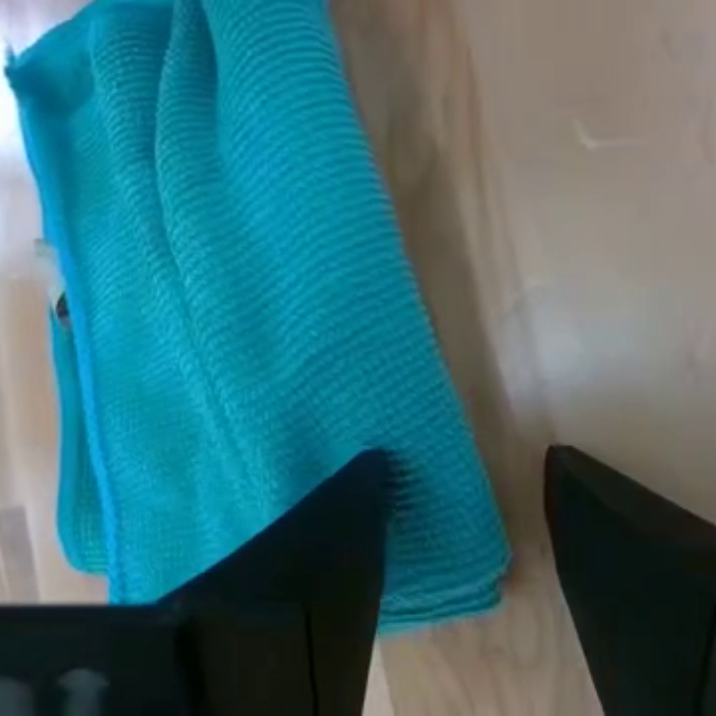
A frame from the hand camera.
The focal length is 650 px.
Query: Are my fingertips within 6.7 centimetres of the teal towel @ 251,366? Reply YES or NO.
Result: YES.
